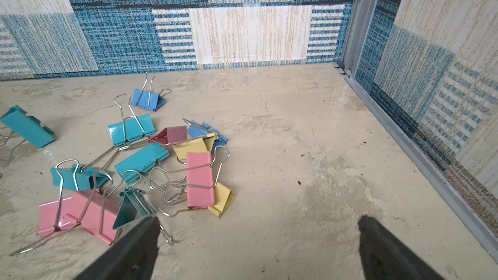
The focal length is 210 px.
Let's figure out how wide the pink folding binder clip seen at (x=201, y=196) is. Around 2.5 cm.
depth of the pink folding binder clip seen at (x=201, y=196) Around 20.1 cm.
Say how far the yellow clip seen at (x=223, y=195) is from the pink folding binder clip seen at (x=201, y=196). Around 2.3 cm.
